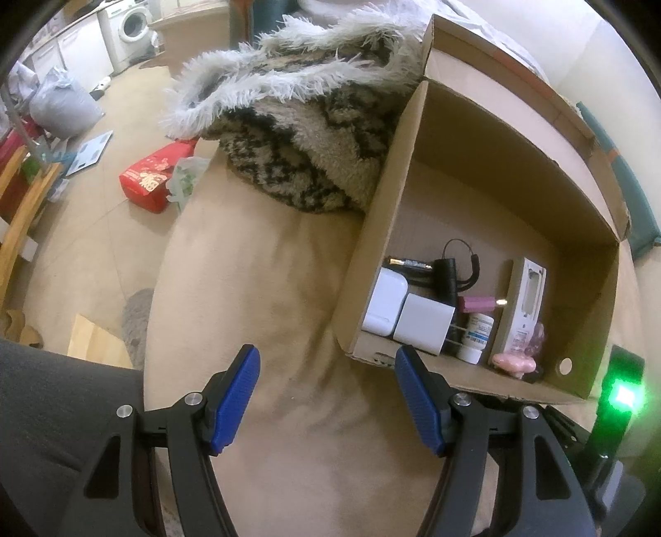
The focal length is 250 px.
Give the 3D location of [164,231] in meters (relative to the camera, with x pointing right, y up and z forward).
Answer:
(-0.520, 0.155, 0.678)

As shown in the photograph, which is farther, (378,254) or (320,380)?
(320,380)

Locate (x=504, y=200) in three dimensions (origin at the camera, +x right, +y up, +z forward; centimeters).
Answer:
(18.8, 8.6, 21.5)

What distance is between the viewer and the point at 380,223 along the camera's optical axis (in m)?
0.136

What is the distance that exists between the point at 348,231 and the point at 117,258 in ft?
2.688

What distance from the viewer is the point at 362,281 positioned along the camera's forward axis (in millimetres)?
137

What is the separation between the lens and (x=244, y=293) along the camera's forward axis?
201 millimetres

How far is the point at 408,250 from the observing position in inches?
8.67

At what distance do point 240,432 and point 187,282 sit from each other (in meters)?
0.132

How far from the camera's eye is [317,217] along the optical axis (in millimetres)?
235

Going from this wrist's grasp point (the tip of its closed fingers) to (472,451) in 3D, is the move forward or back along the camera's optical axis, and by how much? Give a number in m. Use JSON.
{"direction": "back", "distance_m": 0.081}

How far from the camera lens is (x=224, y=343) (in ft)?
0.608

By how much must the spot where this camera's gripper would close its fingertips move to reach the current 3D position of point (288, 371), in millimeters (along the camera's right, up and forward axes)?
(-30, -35, 56)

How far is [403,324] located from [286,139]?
18.0 cm

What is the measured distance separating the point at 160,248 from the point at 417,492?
0.834 m

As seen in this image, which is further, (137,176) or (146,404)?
(137,176)

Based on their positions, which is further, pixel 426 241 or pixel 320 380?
pixel 426 241

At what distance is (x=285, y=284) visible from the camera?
0.686ft

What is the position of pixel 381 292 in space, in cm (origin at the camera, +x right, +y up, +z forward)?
(4.3, -0.9, 20.0)

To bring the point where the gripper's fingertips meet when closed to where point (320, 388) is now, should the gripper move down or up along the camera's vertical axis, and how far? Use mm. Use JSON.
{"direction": "down", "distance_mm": 49}

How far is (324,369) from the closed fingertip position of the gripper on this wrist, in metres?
0.070

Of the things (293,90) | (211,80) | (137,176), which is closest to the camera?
(293,90)

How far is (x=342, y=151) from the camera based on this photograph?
0.192 meters

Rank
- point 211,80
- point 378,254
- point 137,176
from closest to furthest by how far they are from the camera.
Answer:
point 378,254 → point 211,80 → point 137,176

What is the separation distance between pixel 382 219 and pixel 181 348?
178 millimetres

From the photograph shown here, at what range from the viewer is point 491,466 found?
0.573ft

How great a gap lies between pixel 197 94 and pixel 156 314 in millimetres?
254
